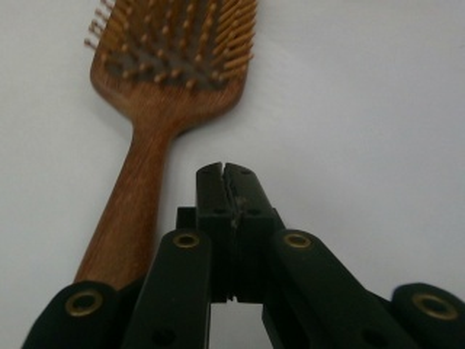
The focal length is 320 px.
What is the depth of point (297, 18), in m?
0.206
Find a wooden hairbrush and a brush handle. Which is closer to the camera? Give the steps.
Wooden hairbrush: at (173, 47), depth ≈ 16.6 cm
Brush handle: at (118, 258), depth ≈ 12.2 cm
Depths: 12.2 < 16.6
Closer to the camera: brush handle
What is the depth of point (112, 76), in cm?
16.1
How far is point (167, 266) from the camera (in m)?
0.065
